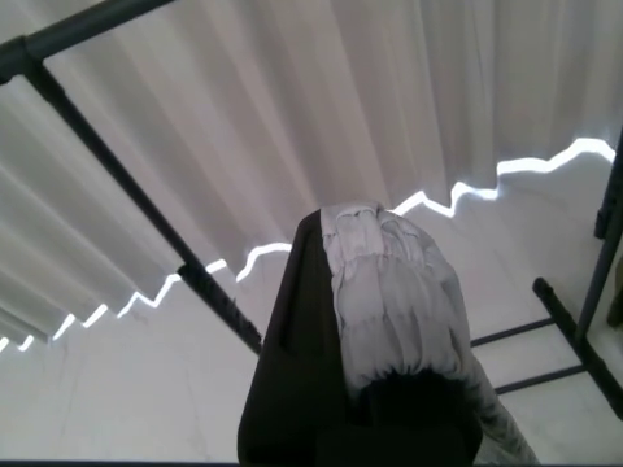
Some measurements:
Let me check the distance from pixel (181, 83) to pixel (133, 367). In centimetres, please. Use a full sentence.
distance from pixel (181, 83) to pixel (133, 367) is roughly 103.6 cm
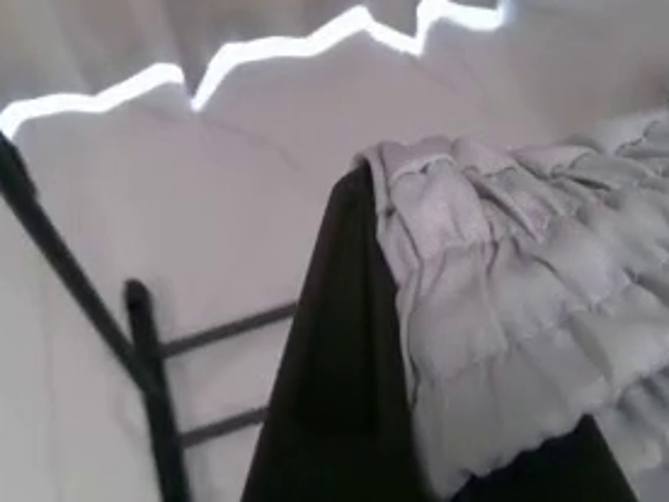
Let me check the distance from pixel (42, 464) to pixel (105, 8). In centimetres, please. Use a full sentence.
distance from pixel (42, 464) to pixel (105, 8) is roughly 75.4 cm
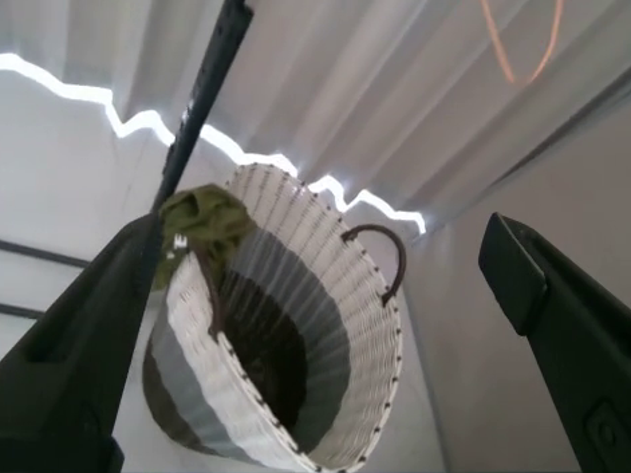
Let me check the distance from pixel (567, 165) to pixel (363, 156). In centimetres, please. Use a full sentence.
distance from pixel (567, 165) to pixel (363, 156) is roughly 57.8 cm
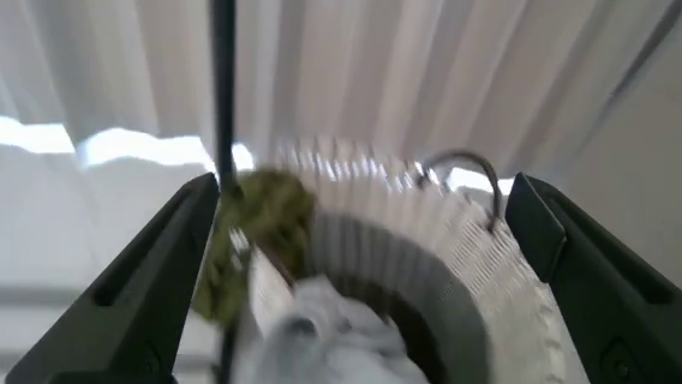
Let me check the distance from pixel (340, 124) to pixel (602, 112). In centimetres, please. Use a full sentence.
distance from pixel (340, 124) to pixel (602, 112) is roughly 74.5 cm
